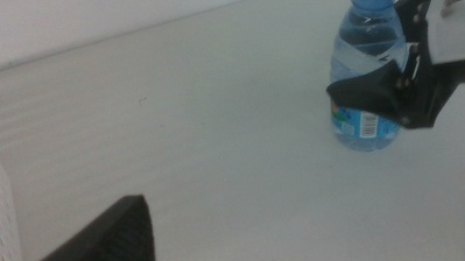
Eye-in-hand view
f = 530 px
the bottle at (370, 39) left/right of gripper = right
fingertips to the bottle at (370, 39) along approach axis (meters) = 0.28
